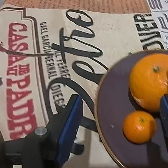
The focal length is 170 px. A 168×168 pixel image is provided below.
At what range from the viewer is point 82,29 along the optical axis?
310 mm

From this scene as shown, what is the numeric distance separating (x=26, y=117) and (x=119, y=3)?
0.31 m

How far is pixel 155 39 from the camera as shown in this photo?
10.99 inches

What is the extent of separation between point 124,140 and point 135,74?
72 mm

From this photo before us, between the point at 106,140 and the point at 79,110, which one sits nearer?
the point at 79,110

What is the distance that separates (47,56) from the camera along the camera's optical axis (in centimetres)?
26.9

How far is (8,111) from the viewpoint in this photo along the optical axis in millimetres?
204

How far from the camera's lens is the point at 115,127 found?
176 millimetres

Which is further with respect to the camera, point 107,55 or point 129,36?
point 129,36

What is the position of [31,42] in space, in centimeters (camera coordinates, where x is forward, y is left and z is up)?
(29.3, 9.7, 7.0)

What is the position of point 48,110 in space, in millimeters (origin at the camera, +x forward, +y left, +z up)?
(206, 44, -32)

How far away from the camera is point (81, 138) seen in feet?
0.60

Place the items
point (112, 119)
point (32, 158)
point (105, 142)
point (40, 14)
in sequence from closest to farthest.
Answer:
point (32, 158) → point (105, 142) → point (112, 119) → point (40, 14)

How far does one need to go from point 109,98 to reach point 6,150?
0.14 meters

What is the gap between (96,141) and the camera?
18.1 centimetres

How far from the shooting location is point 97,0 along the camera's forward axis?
358mm

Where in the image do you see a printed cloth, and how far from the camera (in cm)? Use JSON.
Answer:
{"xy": [38, 69], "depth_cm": 25.1}

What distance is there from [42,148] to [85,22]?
0.29 meters

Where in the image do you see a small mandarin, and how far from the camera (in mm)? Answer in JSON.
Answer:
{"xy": [139, 127], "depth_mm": 158}

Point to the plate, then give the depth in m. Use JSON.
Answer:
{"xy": [113, 97], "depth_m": 0.197}
